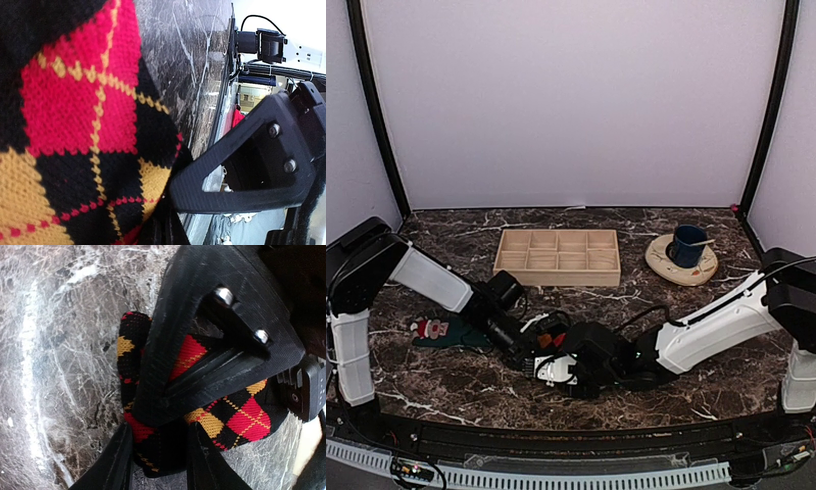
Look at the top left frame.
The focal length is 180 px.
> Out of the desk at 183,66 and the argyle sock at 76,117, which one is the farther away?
the desk
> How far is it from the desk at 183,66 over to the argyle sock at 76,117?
0.093 m
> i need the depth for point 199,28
0.143 m
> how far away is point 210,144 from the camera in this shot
0.258 m
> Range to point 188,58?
0.124 m
